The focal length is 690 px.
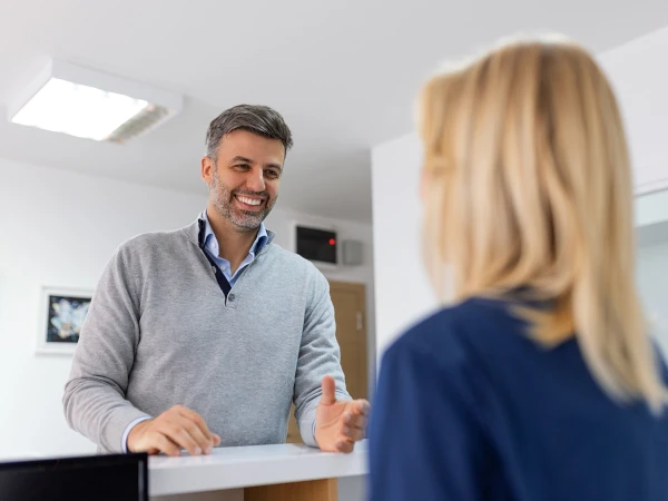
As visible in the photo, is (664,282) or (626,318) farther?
(664,282)

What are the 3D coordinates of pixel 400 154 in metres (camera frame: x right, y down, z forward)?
(0.37, -0.54, 3.92)

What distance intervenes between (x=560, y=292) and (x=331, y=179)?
4.14 m

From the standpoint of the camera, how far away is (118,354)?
1322 mm

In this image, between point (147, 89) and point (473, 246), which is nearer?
point (473, 246)

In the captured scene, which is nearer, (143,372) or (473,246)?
(473,246)

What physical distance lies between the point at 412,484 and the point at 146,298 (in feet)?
3.22

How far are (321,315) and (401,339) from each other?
1.06m

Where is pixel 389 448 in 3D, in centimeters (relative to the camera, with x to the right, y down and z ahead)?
(4, 15, 52)

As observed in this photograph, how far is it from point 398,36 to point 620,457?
2.46 metres

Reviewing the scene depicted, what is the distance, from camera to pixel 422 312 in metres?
3.76

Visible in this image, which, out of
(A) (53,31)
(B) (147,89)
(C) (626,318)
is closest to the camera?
(C) (626,318)

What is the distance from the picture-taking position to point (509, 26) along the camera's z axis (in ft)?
8.99

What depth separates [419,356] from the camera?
517 millimetres

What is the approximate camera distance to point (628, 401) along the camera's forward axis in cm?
54

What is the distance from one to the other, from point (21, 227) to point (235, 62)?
6.53 feet

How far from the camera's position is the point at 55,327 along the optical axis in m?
4.18

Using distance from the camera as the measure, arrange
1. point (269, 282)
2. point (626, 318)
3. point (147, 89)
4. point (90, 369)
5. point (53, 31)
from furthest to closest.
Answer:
point (147, 89)
point (53, 31)
point (269, 282)
point (90, 369)
point (626, 318)

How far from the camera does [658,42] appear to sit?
2.80 m

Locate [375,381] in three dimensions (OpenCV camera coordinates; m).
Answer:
(0.04, 0.11, 0.60)

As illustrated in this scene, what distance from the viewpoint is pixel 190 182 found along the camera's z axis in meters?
4.63

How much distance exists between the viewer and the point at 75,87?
9.98 ft

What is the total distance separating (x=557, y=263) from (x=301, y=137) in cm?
337
